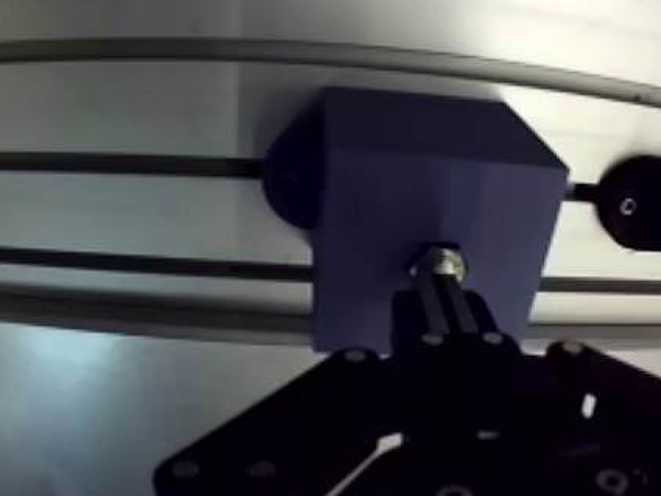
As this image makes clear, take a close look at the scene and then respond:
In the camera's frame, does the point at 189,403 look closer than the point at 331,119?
No

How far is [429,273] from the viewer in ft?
0.574

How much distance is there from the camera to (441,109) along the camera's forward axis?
21.3 centimetres

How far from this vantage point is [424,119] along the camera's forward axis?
0.662 feet

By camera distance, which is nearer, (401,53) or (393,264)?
(393,264)

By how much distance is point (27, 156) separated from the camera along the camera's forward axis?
24.3cm

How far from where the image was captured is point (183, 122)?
23.4 cm

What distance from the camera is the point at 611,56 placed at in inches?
8.74

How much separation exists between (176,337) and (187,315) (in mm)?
12

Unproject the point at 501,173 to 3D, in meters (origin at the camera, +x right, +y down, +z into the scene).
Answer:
(0.051, -0.022, 0.175)

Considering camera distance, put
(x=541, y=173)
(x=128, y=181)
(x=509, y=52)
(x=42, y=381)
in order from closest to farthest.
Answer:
(x=541, y=173) → (x=509, y=52) → (x=128, y=181) → (x=42, y=381)

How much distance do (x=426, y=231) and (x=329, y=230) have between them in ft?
0.097

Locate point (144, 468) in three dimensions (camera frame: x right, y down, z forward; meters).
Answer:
(-0.110, 0.131, 0.326)

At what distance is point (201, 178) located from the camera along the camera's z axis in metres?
0.247

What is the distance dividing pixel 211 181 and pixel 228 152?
0.051 feet

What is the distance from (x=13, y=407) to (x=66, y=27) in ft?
0.708

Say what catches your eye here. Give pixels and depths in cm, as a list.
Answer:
- dark blue block (420, 175): 17.4 cm
- slotted table (61, 379): 28.9 cm

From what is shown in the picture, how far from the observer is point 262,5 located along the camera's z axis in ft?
0.692
